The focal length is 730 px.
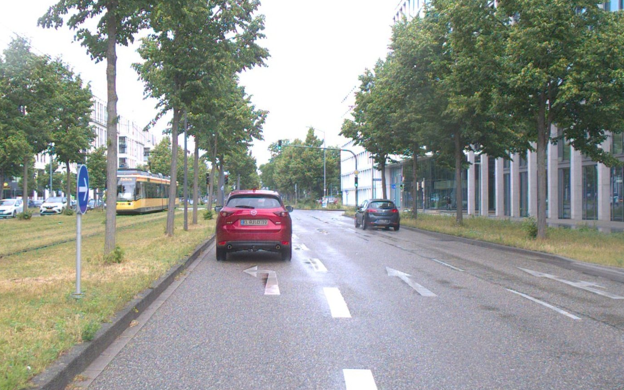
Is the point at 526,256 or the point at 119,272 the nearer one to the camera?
the point at 119,272

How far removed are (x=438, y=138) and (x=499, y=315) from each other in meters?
25.9

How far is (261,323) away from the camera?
8941 mm

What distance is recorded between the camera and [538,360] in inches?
283

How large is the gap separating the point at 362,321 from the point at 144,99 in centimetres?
1665

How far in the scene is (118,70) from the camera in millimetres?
14044

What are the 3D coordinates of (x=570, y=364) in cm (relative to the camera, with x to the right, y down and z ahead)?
(243, 152, 698)

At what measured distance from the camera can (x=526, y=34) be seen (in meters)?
22.1

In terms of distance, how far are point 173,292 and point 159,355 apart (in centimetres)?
473

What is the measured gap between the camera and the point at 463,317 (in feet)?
31.5

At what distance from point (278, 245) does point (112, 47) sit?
18.6 ft

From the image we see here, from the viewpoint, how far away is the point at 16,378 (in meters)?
5.33

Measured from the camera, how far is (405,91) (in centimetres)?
3435

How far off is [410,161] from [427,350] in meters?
38.2

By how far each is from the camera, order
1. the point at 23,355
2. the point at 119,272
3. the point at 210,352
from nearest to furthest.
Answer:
the point at 23,355, the point at 210,352, the point at 119,272

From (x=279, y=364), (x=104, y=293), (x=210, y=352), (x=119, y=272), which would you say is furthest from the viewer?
(x=119, y=272)

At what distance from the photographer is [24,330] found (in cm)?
712

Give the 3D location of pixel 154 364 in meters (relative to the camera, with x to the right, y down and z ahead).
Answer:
(-1.47, 1.51, 6.72)

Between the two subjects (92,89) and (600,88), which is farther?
(92,89)

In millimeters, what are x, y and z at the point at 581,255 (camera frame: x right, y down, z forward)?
(6665, 1426, 18330)

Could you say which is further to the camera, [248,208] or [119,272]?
[248,208]

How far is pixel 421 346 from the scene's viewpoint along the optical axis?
7.73 m

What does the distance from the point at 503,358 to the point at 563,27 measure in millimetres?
16956
